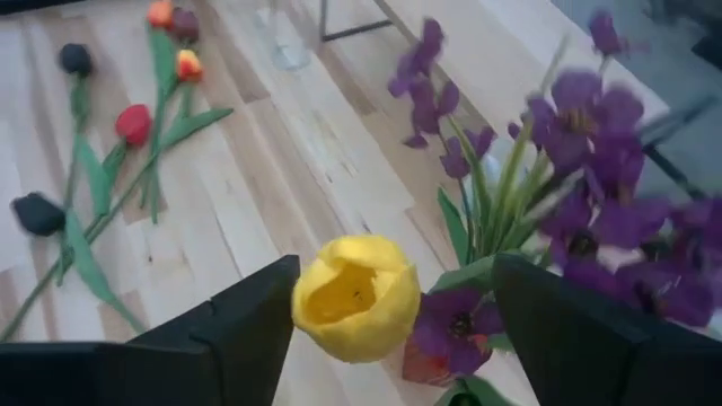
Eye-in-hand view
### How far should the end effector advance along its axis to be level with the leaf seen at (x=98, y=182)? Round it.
11 inches

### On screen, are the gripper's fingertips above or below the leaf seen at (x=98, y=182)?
Below

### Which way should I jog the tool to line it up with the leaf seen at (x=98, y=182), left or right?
Left

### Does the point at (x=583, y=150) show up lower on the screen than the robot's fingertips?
No

